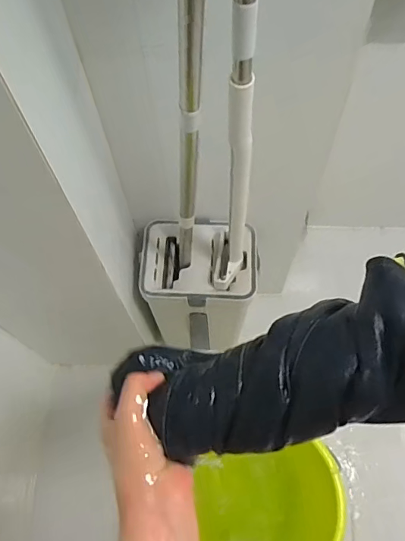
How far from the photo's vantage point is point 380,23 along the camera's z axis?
0.654 m

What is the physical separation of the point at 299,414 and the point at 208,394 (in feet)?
0.210

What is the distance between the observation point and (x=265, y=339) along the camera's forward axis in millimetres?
327

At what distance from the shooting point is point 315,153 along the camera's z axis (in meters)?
1.005

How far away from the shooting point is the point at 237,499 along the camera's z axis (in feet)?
3.212

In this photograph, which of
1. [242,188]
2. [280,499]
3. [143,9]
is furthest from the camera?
[280,499]

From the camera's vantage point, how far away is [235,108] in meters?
0.529

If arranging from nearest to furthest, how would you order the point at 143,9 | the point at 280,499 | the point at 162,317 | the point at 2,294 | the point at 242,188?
the point at 143,9
the point at 242,188
the point at 2,294
the point at 280,499
the point at 162,317

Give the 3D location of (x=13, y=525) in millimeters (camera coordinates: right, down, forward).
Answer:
(-399, 537, 935)

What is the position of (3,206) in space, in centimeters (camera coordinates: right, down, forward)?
(-37.7, -12.2, 84.2)

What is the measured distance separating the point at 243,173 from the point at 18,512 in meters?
0.852

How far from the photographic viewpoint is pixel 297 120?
3.163 ft

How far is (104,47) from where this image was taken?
0.601m

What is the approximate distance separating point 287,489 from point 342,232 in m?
0.785

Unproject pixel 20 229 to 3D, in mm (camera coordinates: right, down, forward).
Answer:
(-362, -81, 881)

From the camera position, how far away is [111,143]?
0.760 m

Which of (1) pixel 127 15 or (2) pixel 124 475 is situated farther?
(1) pixel 127 15

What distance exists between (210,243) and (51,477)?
675 millimetres

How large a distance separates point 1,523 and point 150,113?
0.853 meters

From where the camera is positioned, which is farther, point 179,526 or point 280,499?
point 280,499

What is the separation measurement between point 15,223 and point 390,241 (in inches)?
42.37

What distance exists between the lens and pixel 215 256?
3.006 ft

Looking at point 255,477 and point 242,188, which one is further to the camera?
point 255,477
